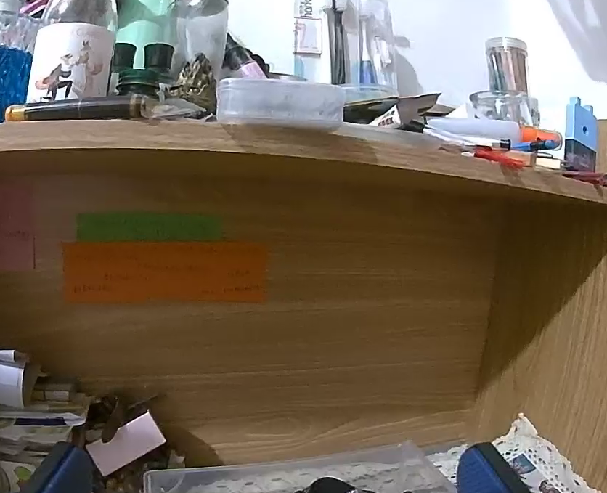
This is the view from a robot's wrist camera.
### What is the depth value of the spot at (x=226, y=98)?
About 206 mm.

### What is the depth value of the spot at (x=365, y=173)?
About 303 mm.

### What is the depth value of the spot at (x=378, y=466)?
About 396 mm.

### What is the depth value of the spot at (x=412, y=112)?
About 250 mm.

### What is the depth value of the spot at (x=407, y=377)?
About 544 mm.

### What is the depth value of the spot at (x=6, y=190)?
About 362 mm.

